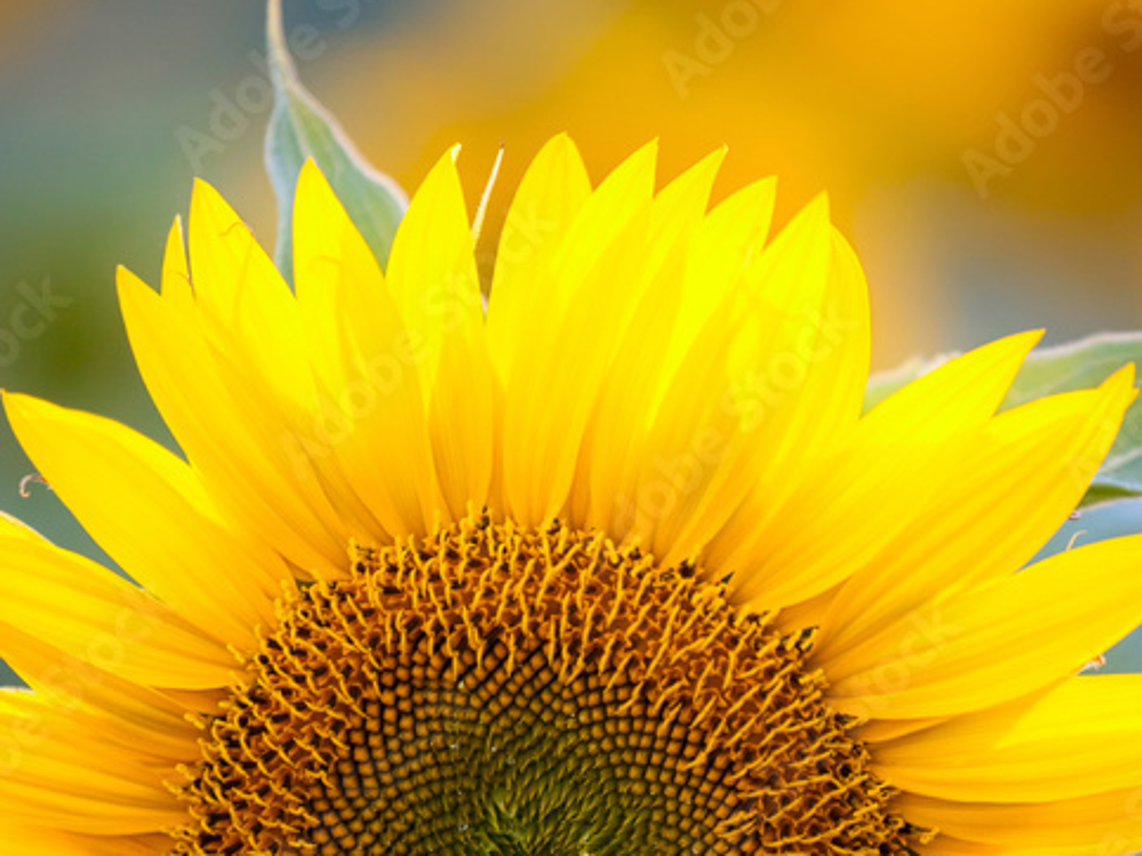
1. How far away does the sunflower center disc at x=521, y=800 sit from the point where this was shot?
555 millimetres
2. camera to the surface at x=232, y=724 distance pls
548 millimetres
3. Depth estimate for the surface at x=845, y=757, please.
556 millimetres
